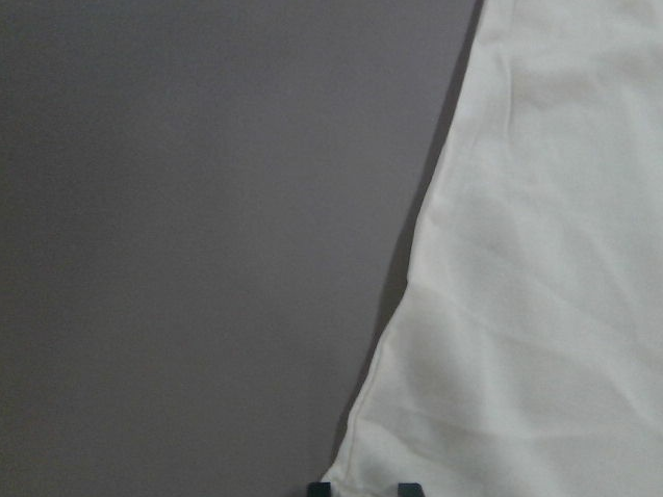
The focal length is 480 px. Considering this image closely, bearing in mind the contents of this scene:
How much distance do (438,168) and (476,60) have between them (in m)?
0.042

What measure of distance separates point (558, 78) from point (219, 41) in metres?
0.121

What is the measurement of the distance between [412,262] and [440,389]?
1.68 inches

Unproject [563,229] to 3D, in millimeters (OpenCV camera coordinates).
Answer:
(80, -7, 167)

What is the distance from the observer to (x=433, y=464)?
0.156 metres

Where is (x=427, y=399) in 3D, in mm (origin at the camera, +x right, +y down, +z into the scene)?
(31, 50, 158)

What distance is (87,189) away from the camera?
16.4 centimetres

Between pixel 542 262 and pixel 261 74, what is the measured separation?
0.117 meters

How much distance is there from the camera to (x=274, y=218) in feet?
0.542

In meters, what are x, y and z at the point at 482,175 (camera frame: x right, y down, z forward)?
(0.052, -0.025, 0.168)

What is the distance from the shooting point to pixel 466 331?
16.1cm

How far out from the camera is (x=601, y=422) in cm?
15.9

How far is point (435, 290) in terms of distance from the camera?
0.534 feet

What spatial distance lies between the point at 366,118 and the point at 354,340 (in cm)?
7.7

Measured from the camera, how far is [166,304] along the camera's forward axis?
0.160 m

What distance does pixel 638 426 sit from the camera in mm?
160

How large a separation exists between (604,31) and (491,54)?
4.3cm

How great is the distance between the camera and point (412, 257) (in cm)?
16.5
